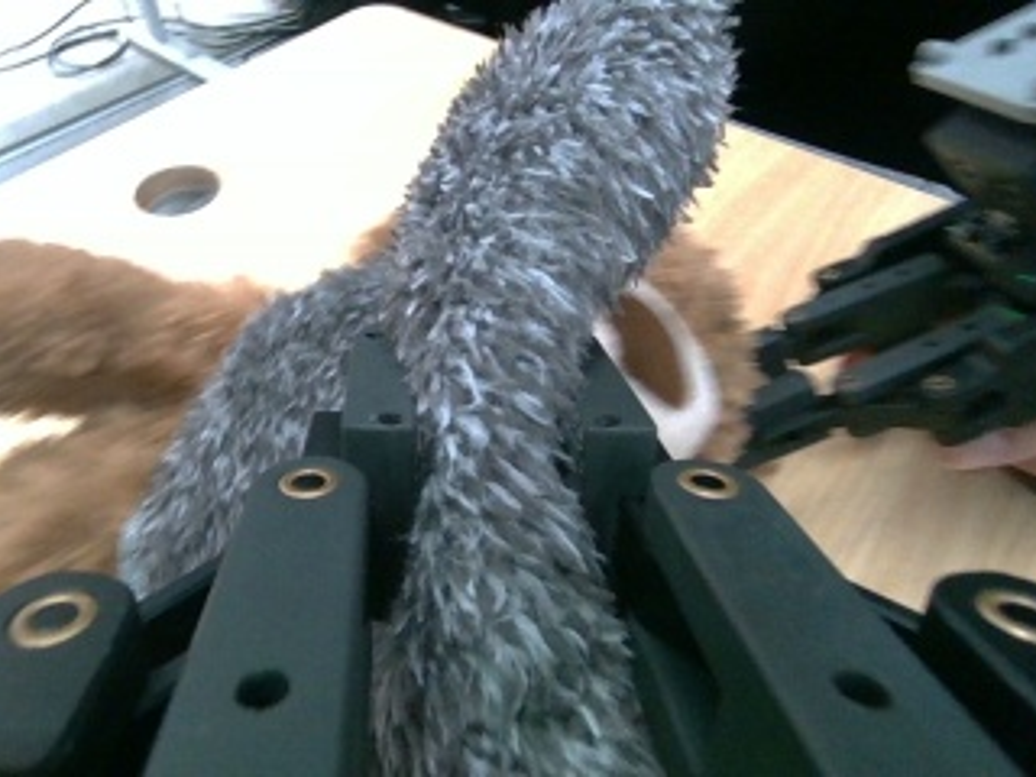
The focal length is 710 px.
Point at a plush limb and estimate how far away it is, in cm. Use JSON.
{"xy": [40, 331], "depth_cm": 15.4}
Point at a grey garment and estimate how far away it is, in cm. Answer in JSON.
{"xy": [568, 160], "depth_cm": 9.6}
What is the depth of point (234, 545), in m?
0.066
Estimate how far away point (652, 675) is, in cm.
6.9
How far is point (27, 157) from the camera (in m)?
1.551
